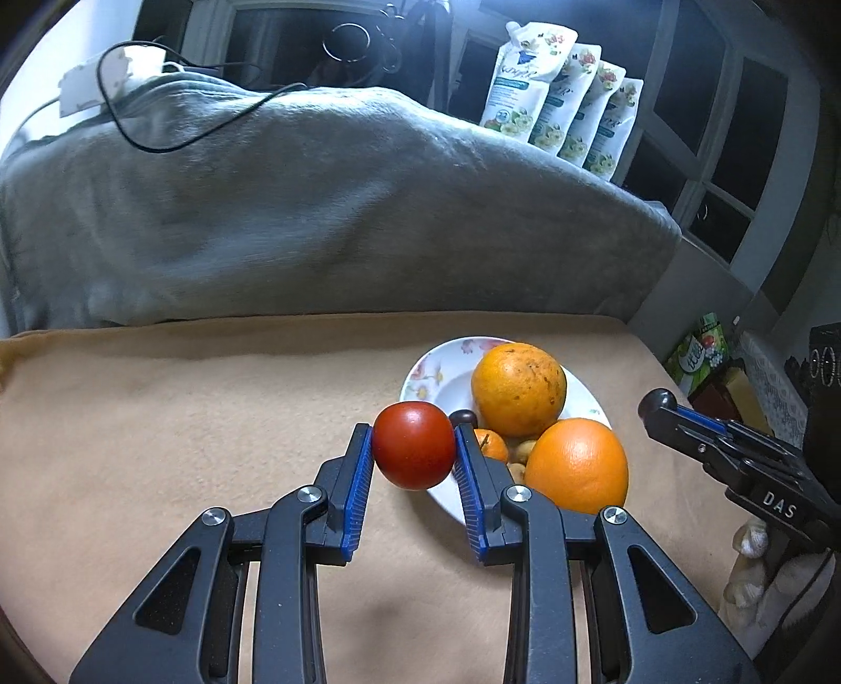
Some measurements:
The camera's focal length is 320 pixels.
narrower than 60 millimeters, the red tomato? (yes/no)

yes

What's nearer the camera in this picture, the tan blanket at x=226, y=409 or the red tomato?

the red tomato

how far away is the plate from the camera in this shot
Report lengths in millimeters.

241 millimeters

